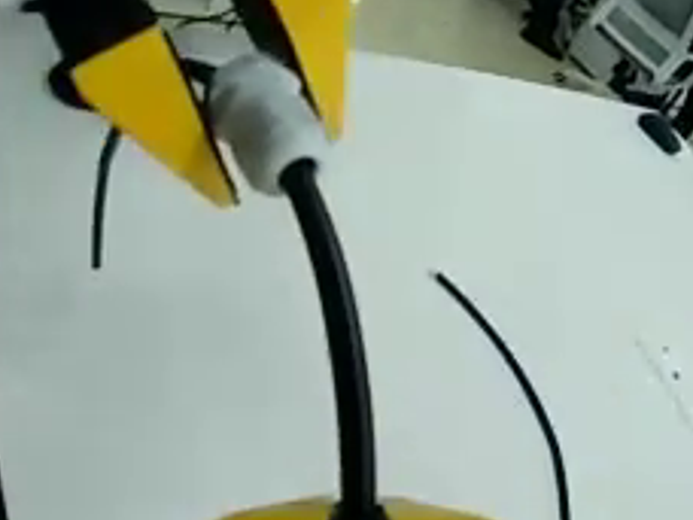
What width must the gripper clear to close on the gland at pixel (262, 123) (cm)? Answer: 2.1 cm
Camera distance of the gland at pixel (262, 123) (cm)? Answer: 13.4 cm
